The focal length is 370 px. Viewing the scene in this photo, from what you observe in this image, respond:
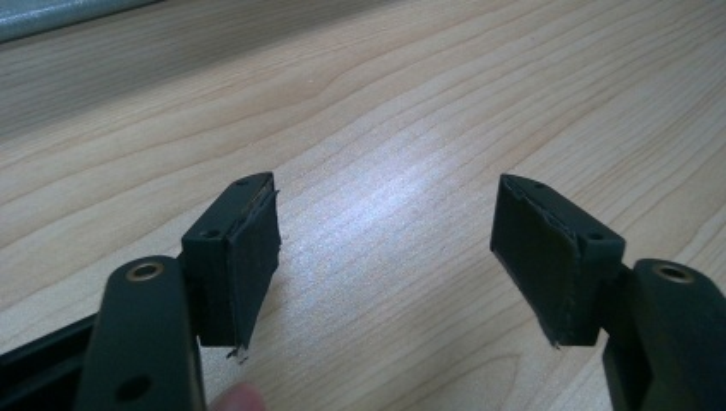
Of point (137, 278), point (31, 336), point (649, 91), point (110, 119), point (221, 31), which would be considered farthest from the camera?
point (649, 91)

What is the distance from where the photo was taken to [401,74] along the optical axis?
167 millimetres

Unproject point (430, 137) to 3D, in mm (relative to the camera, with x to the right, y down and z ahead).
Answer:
(28, -28, 154)

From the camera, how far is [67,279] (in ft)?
0.362

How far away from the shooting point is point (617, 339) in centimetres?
6.7

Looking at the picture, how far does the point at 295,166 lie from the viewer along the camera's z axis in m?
0.138

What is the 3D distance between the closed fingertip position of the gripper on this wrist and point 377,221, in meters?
0.028

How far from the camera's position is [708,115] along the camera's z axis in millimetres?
187

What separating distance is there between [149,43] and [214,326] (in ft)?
0.438

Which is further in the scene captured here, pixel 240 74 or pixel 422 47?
pixel 422 47

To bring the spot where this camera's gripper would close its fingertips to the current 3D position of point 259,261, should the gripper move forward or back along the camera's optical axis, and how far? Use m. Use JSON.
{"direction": "back", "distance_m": 0.020}

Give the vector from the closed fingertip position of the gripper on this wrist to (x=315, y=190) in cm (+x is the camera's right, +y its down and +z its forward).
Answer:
(-2.2, -0.1, 2.8)

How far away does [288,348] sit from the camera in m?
0.112

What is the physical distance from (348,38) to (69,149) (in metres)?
0.119

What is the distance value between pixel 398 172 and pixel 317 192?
0.032 metres

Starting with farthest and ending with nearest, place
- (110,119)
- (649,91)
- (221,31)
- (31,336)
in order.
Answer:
(649,91)
(221,31)
(110,119)
(31,336)

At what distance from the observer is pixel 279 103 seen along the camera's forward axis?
0.491 ft

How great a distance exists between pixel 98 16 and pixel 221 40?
0.050 meters

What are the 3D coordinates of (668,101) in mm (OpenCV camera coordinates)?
(155, -53, 187)

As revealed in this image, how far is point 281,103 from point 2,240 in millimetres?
100

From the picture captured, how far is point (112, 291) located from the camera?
0.064 m

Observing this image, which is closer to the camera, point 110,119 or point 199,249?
point 199,249

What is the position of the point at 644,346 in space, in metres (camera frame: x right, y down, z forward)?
(0.044, 0.022, 0.058)

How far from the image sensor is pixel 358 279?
124 mm

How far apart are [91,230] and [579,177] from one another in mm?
184

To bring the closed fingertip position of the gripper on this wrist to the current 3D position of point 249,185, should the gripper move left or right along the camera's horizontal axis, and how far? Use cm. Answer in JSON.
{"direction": "left", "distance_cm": 3.3}

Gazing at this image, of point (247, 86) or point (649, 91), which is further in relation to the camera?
point (649, 91)
